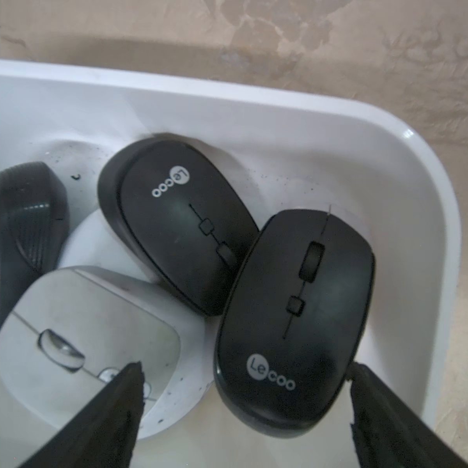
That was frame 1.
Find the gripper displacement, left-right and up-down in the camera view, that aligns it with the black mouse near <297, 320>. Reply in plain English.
Move 2.0 cm to the right and 0.8 cm up to align with the black mouse near <297, 320>.

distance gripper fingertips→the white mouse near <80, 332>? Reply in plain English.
7.7 cm from the fingertips.

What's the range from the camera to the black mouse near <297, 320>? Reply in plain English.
10.9 cm.

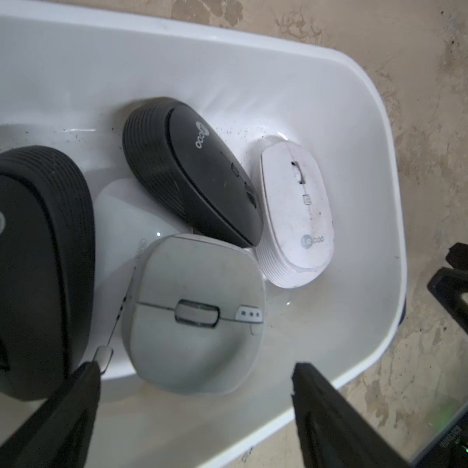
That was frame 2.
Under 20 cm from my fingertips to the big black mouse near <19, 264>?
yep

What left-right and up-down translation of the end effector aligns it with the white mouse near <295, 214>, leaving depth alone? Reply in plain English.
Translate 6.3 cm to the right and 1.7 cm up.

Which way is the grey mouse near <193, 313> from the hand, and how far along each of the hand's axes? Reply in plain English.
0.2 cm to the left, 1.5 cm up and 1.4 cm forward, gripper frame.

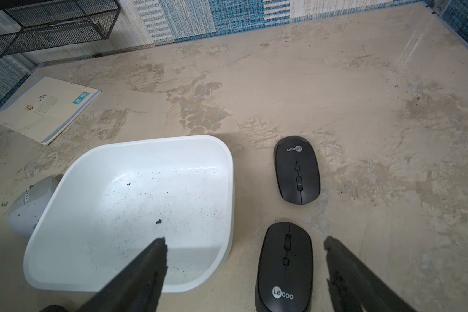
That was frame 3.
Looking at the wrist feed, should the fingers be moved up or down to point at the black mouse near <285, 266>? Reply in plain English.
Shift down.

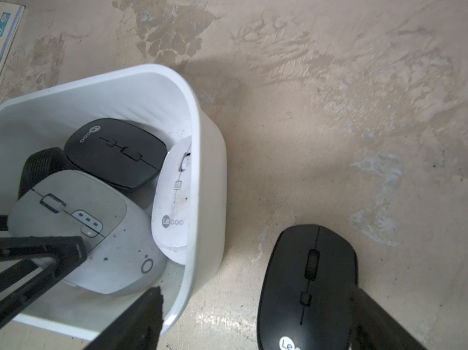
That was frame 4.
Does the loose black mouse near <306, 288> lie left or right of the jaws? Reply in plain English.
right

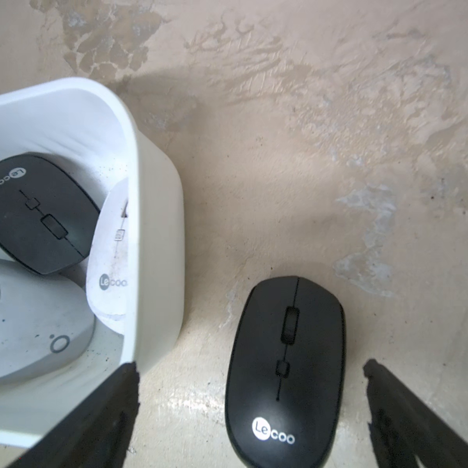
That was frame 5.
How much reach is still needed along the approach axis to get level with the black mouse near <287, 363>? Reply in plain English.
2.8 cm more.

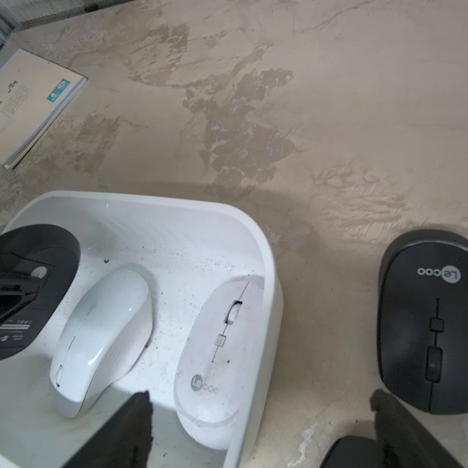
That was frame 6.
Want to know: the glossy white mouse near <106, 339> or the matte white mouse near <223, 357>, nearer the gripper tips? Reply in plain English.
It's the matte white mouse that's closer.

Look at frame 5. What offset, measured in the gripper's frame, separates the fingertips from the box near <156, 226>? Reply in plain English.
Head 5.0 cm to the left, 3.0 cm up and 5.8 cm forward.

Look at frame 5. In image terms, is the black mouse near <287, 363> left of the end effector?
nope

